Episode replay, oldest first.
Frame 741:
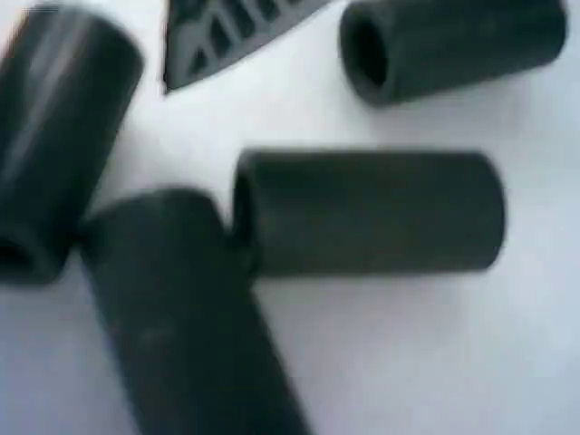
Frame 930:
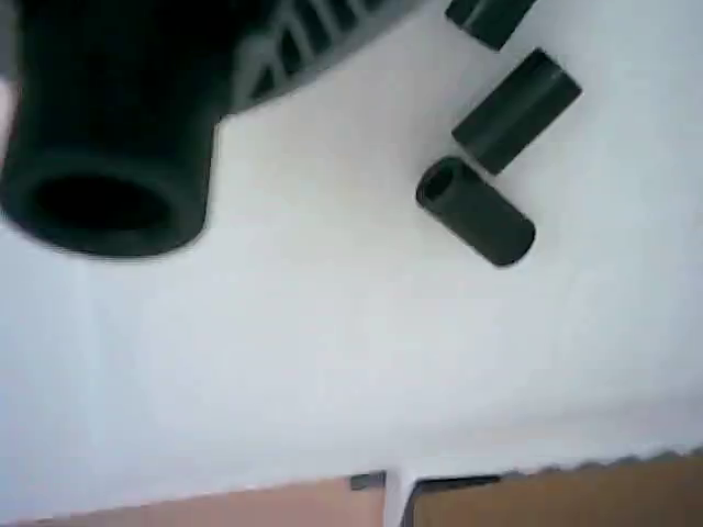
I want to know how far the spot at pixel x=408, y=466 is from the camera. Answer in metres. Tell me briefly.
Close to 0.210 metres.

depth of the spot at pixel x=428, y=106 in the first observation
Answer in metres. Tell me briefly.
Close to 0.138 metres.

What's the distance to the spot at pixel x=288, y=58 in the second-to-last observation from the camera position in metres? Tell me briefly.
Approximately 0.133 metres.

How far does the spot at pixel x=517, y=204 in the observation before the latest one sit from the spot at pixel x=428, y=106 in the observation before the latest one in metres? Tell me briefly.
I'd say 0.050 metres.

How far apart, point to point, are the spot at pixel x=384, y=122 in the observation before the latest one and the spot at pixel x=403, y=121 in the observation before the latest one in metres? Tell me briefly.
Estimated: 0.006 metres.

